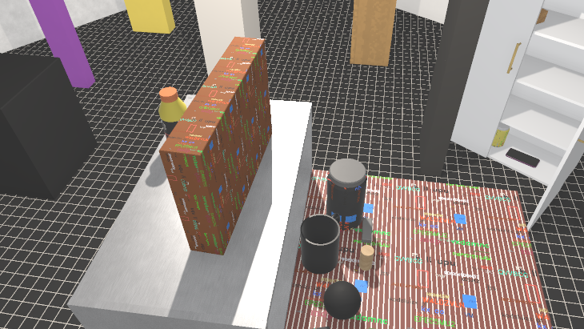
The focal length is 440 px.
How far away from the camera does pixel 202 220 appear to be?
606 mm

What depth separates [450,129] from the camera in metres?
2.010

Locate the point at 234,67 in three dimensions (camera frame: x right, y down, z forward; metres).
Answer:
(-0.086, -0.146, 0.664)

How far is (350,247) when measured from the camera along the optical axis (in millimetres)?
901

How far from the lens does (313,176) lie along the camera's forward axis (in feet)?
3.468

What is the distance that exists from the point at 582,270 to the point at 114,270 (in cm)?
188.0

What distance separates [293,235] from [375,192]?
0.230 metres

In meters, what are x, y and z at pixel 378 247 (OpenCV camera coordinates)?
(0.179, 0.171, 0.898)

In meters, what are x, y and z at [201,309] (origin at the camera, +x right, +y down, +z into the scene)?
(-0.122, 0.195, 0.593)

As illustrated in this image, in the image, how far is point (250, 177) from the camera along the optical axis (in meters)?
0.749

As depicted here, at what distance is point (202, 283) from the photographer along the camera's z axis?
622mm

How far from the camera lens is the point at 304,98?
2.761 m

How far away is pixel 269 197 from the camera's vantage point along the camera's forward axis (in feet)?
2.426

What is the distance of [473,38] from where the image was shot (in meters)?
1.706

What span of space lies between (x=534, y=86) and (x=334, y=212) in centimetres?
151.2
